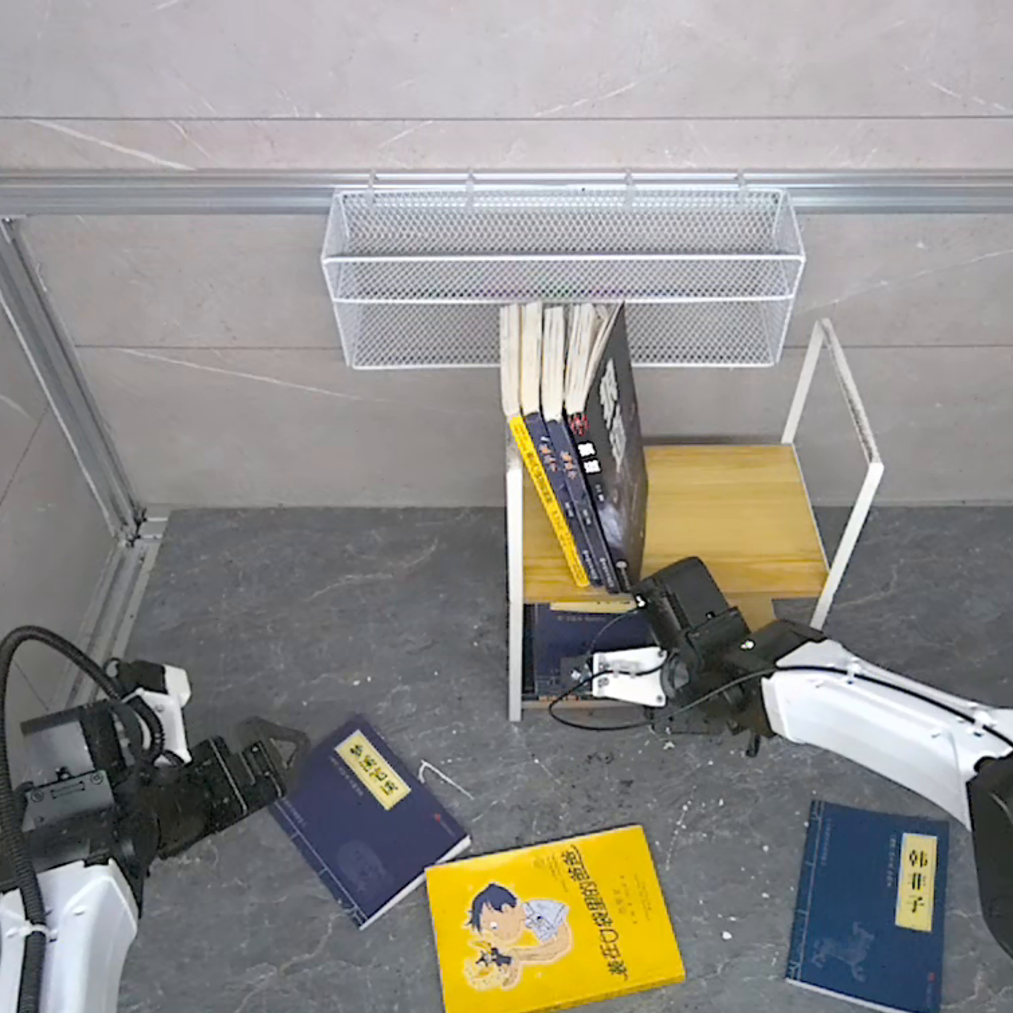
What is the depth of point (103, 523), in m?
1.242
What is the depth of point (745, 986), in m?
0.865
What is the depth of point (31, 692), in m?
1.071
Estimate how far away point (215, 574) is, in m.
1.176
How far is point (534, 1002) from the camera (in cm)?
84.2
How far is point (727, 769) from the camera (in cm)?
99.7
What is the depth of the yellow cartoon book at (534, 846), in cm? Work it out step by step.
Edge pixels: (425, 867), (642, 825)
True size ≈ 20.8 cm
Size in pixels = √((642 − 425)² + (867 − 825)²) = 221 px
Focal length ≈ 980 px
Distance = focal length × true size / size in pixels = 980 × 20.8 / 221 = 92.2 cm
